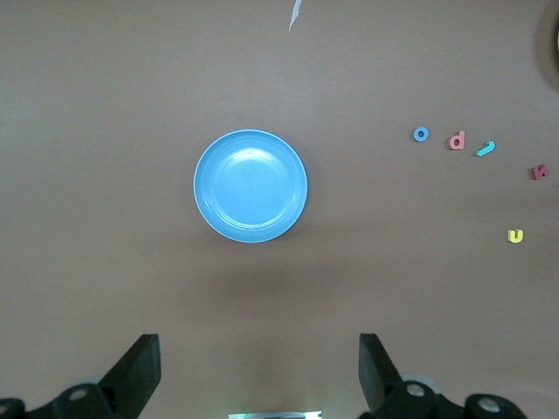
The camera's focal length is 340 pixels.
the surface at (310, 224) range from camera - 62.2 centimetres
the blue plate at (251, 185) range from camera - 60.1 centimetres
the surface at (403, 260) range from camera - 63.6 centimetres
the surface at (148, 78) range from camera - 57.2 centimetres
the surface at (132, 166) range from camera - 59.9 centimetres
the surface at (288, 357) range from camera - 66.9 centimetres
